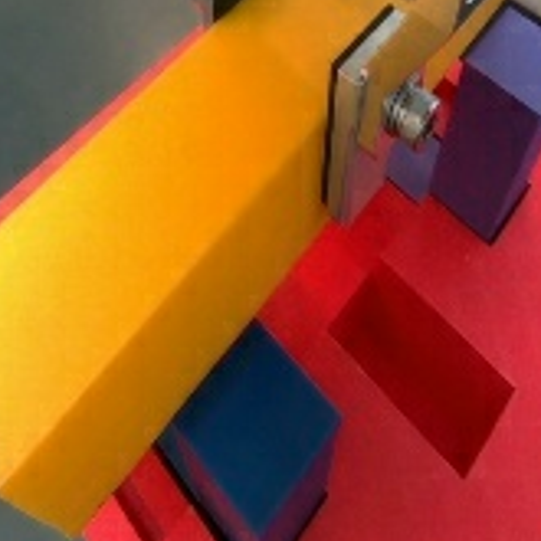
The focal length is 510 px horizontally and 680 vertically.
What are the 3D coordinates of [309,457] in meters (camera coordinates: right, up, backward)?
(0.009, -0.033, -0.123)

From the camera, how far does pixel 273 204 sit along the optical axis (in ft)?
0.373

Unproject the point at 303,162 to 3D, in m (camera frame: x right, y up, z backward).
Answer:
(0.007, 0.019, -0.117)

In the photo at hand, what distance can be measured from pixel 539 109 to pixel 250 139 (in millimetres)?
108

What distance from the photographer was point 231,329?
12.5 centimetres

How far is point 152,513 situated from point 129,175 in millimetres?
108

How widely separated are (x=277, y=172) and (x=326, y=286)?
0.364ft

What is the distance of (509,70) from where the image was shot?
0.568 feet

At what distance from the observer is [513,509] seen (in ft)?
0.555

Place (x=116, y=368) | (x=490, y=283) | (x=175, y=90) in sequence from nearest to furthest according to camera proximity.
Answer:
(x=116, y=368) → (x=175, y=90) → (x=490, y=283)

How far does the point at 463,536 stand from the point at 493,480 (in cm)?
1.8

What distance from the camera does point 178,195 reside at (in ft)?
0.349

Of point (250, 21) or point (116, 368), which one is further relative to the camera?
point (250, 21)

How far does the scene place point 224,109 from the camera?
117mm

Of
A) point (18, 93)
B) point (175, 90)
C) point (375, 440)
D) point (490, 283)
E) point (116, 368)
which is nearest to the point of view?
point (116, 368)

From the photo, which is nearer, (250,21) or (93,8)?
(250,21)

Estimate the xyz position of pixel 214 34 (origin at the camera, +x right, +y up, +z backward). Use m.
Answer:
(-0.014, 0.045, -0.128)

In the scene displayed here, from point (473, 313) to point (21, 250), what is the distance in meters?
0.161

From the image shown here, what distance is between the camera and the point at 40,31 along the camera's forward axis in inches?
13.69

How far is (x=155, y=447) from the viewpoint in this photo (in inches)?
7.44

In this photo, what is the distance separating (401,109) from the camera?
109 mm

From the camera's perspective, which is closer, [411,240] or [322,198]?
[322,198]

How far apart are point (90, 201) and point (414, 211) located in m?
0.150
